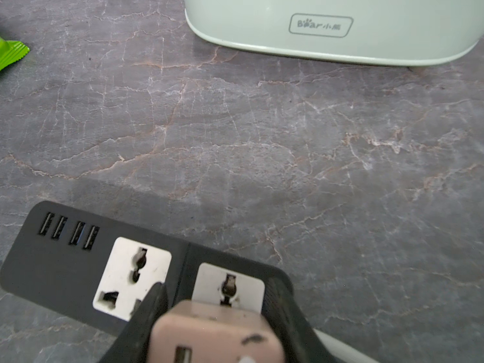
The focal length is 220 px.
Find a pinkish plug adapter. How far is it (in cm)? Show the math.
Position in the image: (208, 333)
Opposite edges: (151, 331), (272, 331)
Apparent size = 272 − 151 = 121 px
Actual size ≈ 3.7 cm
Distance = focal length × actual size / apparent size = 220 × 3.7 / 121 = 6.7 cm
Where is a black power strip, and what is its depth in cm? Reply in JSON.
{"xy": [53, 263], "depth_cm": 12.1}
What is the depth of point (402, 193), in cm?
14.4
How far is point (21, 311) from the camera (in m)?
0.143
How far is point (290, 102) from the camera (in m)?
0.177
